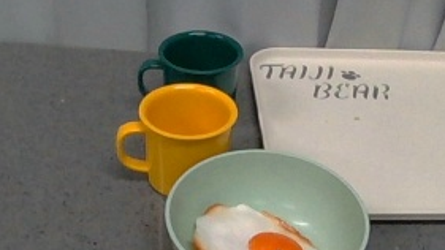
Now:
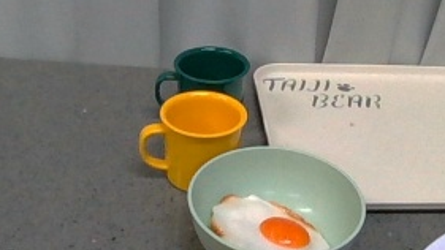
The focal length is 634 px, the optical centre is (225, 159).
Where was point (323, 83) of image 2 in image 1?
[326, 70]
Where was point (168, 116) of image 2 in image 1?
[148, 114]
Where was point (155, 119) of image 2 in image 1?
[135, 116]
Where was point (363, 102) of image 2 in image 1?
[370, 92]
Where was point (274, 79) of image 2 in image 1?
[272, 66]
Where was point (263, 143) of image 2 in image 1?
[256, 140]
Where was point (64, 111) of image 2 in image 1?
[39, 101]
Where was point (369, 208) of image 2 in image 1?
[374, 219]
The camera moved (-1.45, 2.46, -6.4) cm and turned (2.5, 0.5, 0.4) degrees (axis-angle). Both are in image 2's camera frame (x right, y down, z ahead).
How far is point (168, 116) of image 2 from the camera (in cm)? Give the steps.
Match in image 1: (148, 114)
Lens distortion: small
Corrected for the turn = (148, 114) rotated by (-2.5, -0.5, -0.4) degrees = (142, 142)
Parallax in x = 142 - 168 = -26 px
Pixels from centre = 142 - 225 = -83 px
Depth = (focal length * move right - pixels from centre * move ahead) / parallax = (634 * (-1.45) - (-83) * (-6.4)) / (-26) = (-919.3 - 531.2) / (-26) = -1450.5 / (-26) = 55.8 cm
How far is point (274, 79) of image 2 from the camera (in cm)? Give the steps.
Match in image 1: (272, 66)
Lens distortion: small
Corrected for the turn = (272, 66) rotated by (-2.5, -0.5, -0.4) degrees = (266, 94)
Parallax in y = 94 - 79 = 15 px
Pixels from centre = 94 - 159 = -65 px
Depth = (focal length * move down - pixels from centre * move ahead) / parallax = (634 * 2.46 - (-65) * (-6.4)) / 15 = (1559.64 - 416) / 15 = 1143.64 / 15 = 76.2 cm
